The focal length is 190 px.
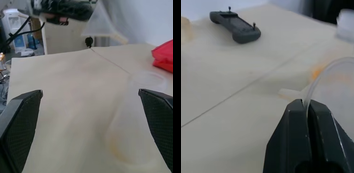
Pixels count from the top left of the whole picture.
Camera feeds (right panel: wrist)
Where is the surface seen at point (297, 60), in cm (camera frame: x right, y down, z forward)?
(8.0, -7.0, 49.0)

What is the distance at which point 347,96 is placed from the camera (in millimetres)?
124

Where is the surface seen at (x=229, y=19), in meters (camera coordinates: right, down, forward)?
(-0.114, -0.203, 0.587)

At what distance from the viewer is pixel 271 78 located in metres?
0.419

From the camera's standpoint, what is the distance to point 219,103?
35.4 cm

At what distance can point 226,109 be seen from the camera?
342mm

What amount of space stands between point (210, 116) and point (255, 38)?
307 mm

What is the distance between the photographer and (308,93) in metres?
0.095

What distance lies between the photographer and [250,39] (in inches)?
21.71

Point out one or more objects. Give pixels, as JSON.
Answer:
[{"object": "small clear funnel", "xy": [347, 93]}]

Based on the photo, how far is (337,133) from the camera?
0.206ft

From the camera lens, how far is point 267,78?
416 mm

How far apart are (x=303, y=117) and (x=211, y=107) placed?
299 mm

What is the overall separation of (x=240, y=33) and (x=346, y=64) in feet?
1.503
